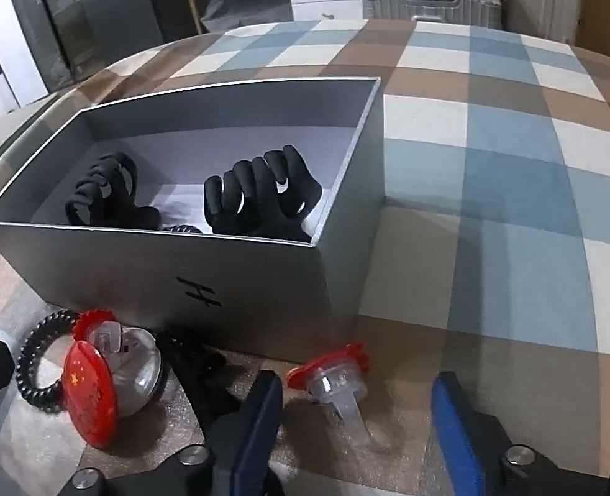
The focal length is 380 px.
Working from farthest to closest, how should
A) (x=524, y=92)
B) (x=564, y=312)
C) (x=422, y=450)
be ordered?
1. (x=524, y=92)
2. (x=564, y=312)
3. (x=422, y=450)

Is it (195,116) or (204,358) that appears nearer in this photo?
(204,358)

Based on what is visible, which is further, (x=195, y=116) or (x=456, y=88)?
(x=456, y=88)

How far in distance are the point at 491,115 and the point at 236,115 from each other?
0.172 metres

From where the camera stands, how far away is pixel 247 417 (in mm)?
90

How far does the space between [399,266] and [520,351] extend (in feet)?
0.201

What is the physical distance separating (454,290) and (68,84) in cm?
291.1

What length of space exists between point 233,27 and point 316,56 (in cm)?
154.0

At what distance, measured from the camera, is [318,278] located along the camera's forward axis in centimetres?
9.3

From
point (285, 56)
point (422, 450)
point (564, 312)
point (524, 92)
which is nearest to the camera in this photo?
point (422, 450)

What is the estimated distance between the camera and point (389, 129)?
231 millimetres

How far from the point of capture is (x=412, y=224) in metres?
0.172

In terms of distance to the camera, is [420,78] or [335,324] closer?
[335,324]

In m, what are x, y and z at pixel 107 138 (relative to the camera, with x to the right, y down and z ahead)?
(-0.125, -0.070, 0.212)

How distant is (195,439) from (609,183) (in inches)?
9.79

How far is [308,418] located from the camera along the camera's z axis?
0.395 ft

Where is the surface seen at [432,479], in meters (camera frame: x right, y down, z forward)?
(0.038, 0.072, 0.098)

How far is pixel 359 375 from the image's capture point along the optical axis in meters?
0.115

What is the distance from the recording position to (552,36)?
3.457 feet

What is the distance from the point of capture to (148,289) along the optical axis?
124mm

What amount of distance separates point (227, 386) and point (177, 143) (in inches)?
5.28

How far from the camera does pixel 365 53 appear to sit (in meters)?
0.339

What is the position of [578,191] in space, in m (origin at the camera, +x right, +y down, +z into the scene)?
(0.148, -0.035, 0.170)
